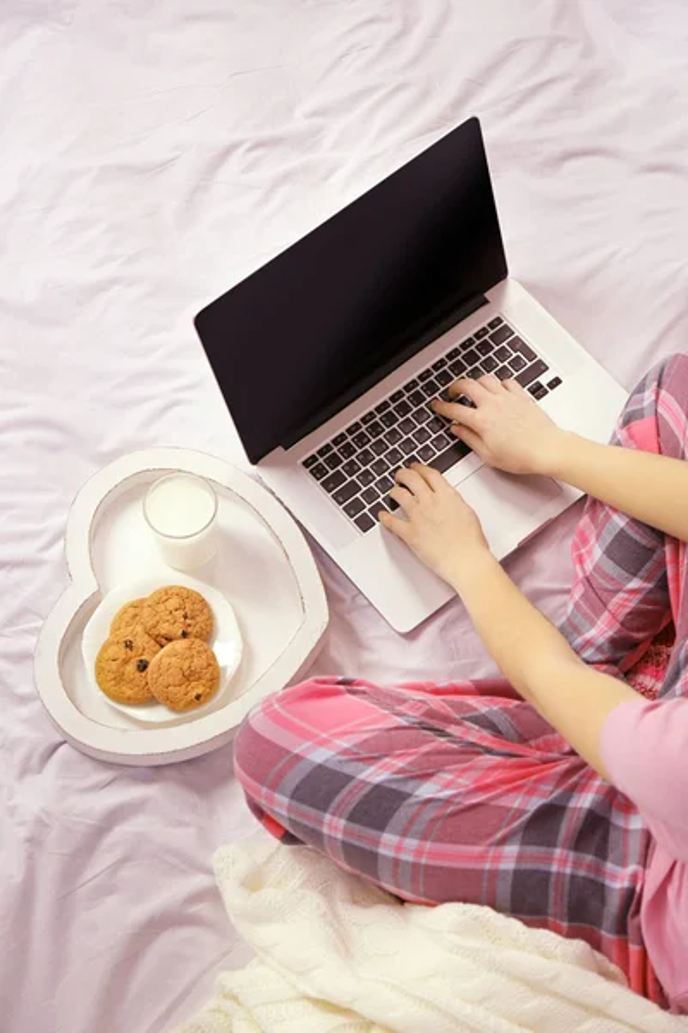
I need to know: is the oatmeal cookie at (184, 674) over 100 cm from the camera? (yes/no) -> Yes
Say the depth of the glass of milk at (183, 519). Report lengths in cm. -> 194.3 cm
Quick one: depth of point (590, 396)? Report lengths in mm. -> 2056 mm
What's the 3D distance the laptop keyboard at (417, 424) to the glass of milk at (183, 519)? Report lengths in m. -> 0.285 m
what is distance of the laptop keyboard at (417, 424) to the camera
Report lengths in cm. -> 202.8 cm
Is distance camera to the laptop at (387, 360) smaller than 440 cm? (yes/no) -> Yes
